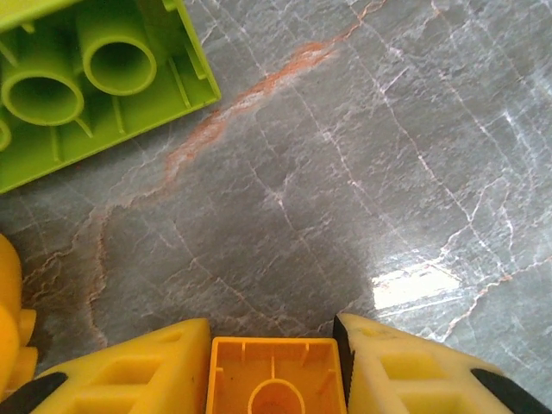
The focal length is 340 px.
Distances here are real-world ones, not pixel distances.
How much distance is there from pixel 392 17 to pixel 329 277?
0.072 metres

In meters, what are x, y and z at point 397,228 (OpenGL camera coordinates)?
(0.035, -0.006, -0.094)

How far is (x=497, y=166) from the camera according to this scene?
3.70 inches

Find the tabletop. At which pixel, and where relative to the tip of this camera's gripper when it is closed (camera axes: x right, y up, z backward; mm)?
(372, 172), offset (26, 44, 1)

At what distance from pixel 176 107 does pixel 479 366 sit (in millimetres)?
82

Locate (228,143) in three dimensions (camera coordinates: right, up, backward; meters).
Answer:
(-0.011, 0.017, -0.089)

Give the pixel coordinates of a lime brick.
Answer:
[86, 85]

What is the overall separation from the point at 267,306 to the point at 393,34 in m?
0.081

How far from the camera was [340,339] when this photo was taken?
0.084m

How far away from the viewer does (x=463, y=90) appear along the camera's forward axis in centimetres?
9.2

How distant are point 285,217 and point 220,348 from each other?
0.122 ft

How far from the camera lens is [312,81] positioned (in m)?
0.089

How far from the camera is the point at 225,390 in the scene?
0.276 ft

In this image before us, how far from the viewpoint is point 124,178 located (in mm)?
88

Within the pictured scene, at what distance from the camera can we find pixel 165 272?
91 millimetres

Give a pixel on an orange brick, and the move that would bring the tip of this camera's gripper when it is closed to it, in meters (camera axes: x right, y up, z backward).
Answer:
(274, 379), offset (-0.001, -0.006, 0.014)

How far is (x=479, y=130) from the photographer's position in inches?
3.65
